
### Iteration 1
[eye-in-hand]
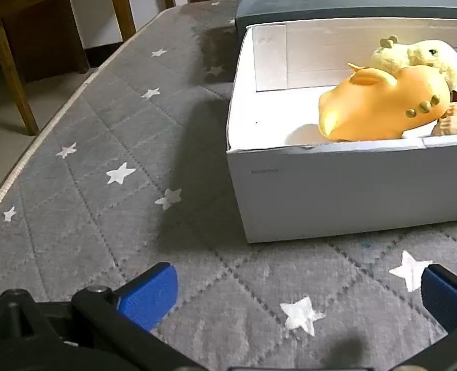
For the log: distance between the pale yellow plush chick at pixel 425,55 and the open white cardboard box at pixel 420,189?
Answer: Approximately 12.5 centimetres

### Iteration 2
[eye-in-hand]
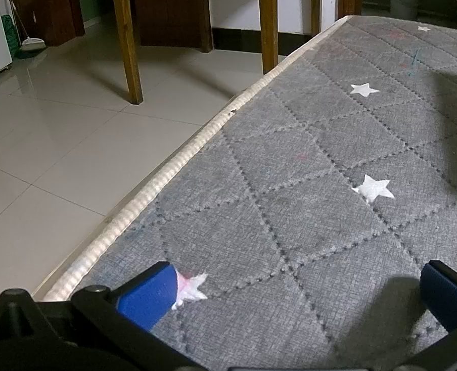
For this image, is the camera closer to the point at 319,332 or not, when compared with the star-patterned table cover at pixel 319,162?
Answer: Yes
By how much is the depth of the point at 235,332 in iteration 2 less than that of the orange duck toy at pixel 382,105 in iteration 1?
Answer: 8.6 centimetres
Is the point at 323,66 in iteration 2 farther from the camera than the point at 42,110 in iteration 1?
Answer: No
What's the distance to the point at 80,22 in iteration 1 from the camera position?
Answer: Approximately 219.2 centimetres
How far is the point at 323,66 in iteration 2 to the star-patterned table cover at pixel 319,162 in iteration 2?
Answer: Approximately 15.2 centimetres
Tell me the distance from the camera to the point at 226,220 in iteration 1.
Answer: Approximately 23.7 centimetres
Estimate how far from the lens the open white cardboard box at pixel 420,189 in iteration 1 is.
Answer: Approximately 17.7 centimetres
